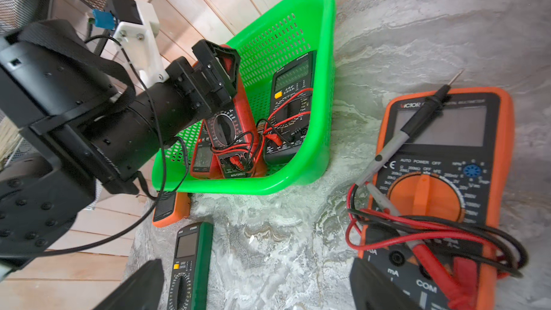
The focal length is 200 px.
If the gripper moves 0.037 metres in the direction it points, is it still short of the orange multimeter at (x=435, y=171), or not? Return a boolean.
Answer: true
Left/right offset of the green multimeter at (x=187, y=275) with respect to the end effector? In m, please.
Answer: 0.122 metres to the left
How far is the dark multimeter at (x=291, y=81) from the fingertips, broken down into sideways, up-down and forward-back? In m, please.
Answer: 0.048 metres to the right, 0.045 metres up, 0.267 metres forward
Check the distance from my fingertips to the red multimeter at (x=228, y=128). In m, please.
Answer: approximately 0.231 metres
